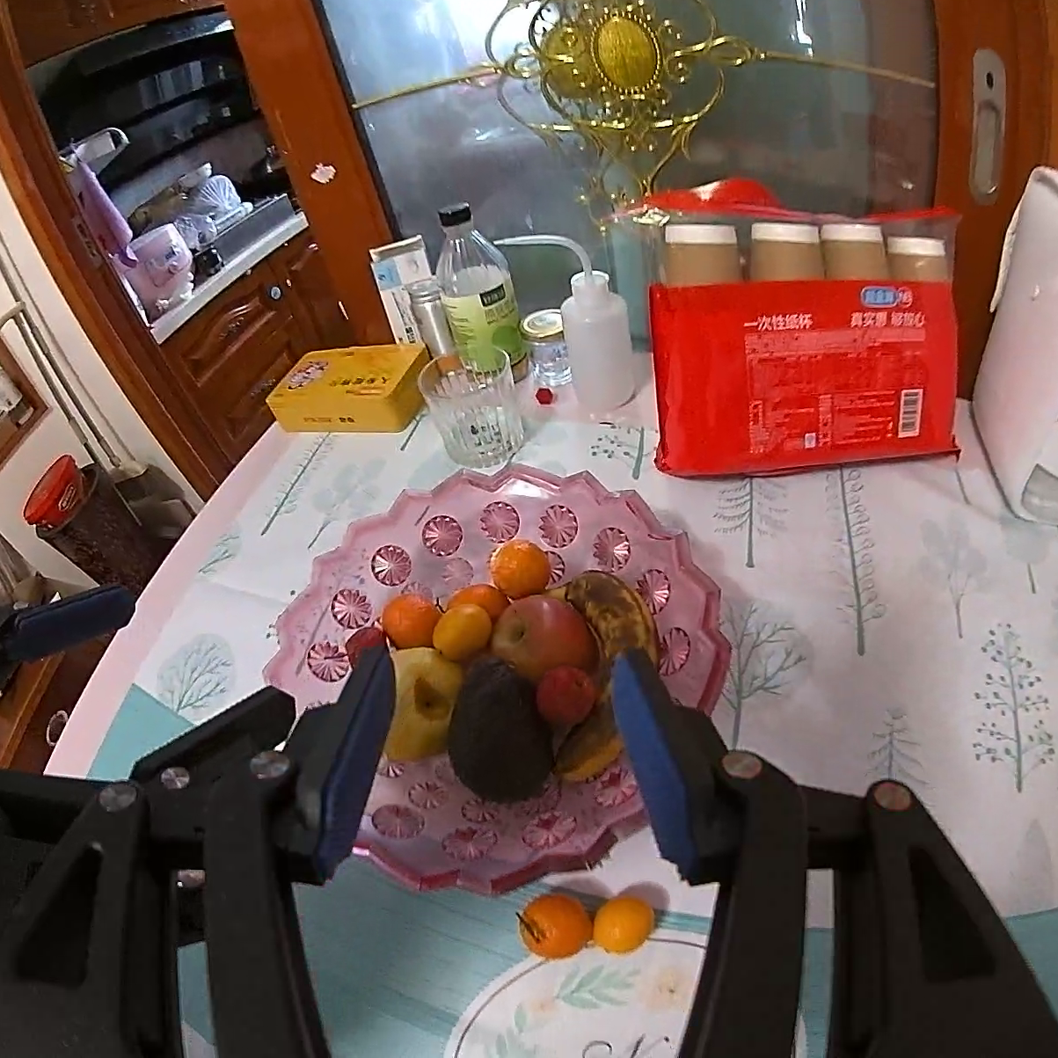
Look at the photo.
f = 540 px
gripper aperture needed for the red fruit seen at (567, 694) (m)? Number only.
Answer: 0.031
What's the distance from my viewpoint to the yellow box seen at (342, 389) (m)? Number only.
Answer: 0.553
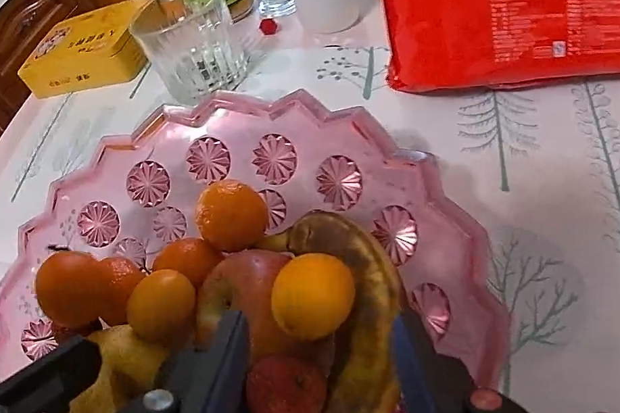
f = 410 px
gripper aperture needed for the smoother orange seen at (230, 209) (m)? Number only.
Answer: 0.040
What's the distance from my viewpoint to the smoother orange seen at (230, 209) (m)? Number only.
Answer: 0.212
